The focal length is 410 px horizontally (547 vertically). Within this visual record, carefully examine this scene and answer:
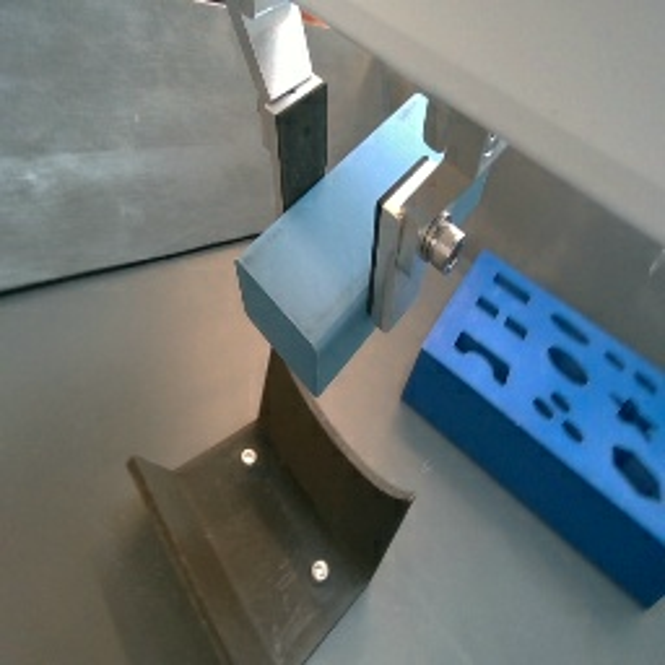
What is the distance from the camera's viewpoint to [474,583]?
288 mm

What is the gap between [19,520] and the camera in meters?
0.228

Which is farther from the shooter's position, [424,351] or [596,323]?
[596,323]

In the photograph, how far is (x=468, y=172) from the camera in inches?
4.27

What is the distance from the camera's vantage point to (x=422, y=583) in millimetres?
277

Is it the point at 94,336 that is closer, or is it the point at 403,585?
the point at 403,585

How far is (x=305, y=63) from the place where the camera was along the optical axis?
138 millimetres

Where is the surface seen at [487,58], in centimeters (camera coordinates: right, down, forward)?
(2.7, -3.5, 6.8)

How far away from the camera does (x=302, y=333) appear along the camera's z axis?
0.127m

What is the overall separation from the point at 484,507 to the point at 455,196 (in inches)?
10.89

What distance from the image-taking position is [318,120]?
0.145m

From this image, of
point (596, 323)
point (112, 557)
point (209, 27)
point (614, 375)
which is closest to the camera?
point (112, 557)

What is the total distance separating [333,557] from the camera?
26.2cm

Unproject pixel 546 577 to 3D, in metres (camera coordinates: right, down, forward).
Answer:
(0.171, 0.142, 0.309)

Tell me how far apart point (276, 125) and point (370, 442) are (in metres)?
0.246

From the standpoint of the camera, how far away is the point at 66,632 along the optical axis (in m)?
0.204

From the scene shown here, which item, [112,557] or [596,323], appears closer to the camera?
[112,557]

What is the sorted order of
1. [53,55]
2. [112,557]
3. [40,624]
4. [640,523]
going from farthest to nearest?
[53,55]
[640,523]
[112,557]
[40,624]

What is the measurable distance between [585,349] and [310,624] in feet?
1.239

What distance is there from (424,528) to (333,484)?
9.0 centimetres

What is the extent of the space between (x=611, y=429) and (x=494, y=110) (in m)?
0.383

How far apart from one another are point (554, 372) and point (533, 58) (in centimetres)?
38.5

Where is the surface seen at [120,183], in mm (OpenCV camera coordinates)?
(-192, -106, 379)
